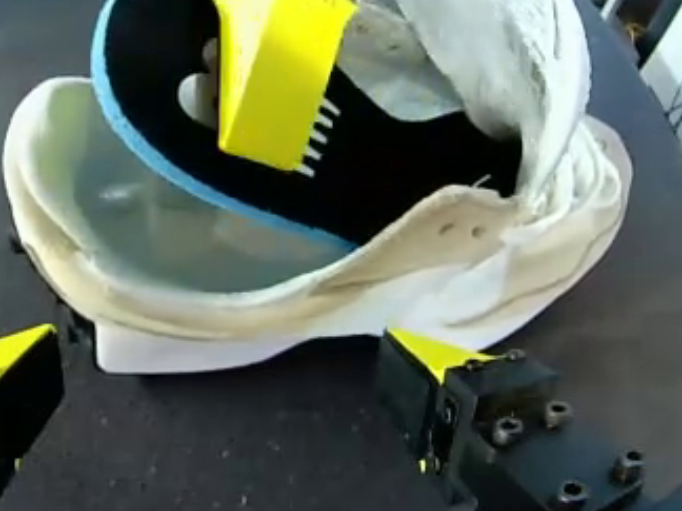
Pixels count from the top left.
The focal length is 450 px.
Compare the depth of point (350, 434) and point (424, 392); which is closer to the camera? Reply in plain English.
It looks like point (424, 392) is nearer.

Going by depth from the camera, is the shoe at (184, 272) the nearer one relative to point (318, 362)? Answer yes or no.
yes

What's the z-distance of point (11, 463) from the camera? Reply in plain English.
Approximately 0.066 m.

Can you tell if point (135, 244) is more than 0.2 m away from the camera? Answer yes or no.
no

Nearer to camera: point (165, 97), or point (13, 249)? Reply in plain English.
Going with point (165, 97).

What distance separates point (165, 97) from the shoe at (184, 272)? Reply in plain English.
Approximately 0.054 m.

